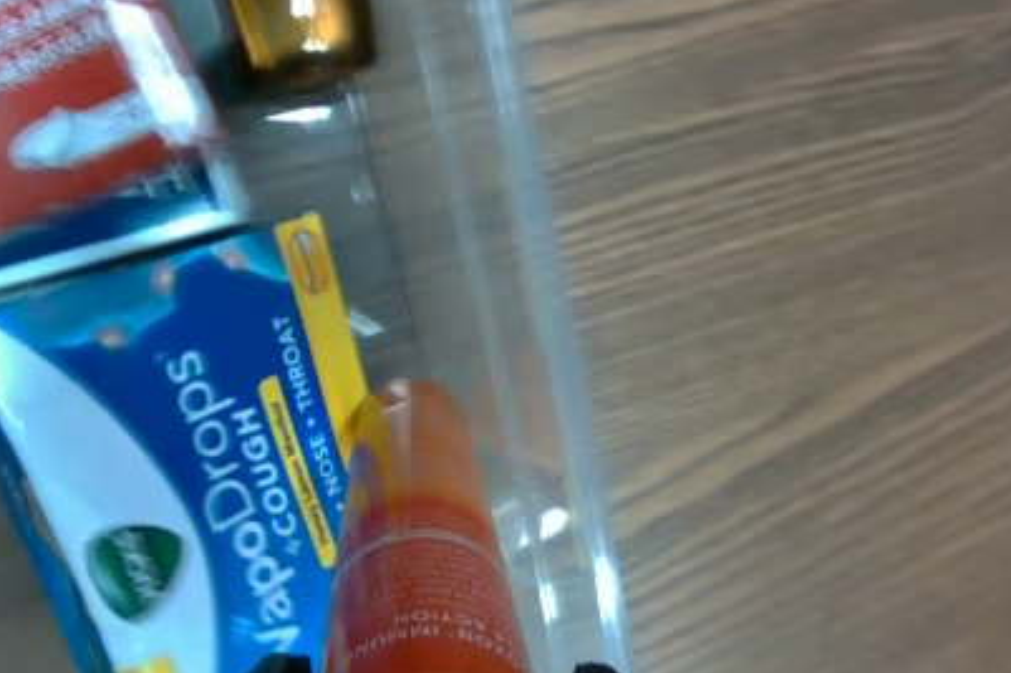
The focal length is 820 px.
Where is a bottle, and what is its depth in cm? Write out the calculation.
Position in the image: (298, 1)
Edge pixels: (240, 25), (367, 4)
Size in the image = sqrt((367 - 240)^2 + (25 - 4)^2) = 129 px
Physical size: about 2.3 cm
Depth = focal length * physical size / size in the image = 820 * 2.3 / 129 = 14.6 cm
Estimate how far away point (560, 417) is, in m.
0.239
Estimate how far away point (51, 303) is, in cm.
17.4
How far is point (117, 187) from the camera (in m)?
0.135
